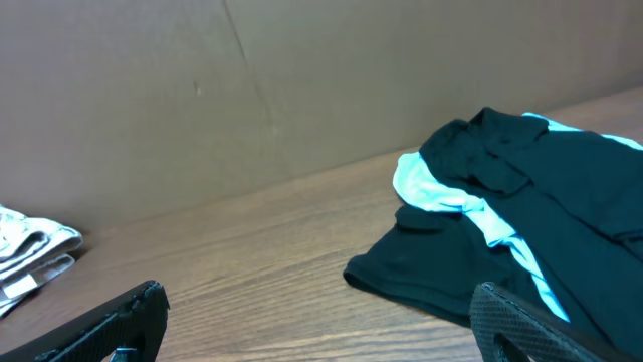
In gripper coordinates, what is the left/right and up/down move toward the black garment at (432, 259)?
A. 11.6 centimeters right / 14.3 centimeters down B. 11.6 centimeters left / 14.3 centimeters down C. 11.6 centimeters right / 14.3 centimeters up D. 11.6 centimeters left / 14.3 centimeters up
A
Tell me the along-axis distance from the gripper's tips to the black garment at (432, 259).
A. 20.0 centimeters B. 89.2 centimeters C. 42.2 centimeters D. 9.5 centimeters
A
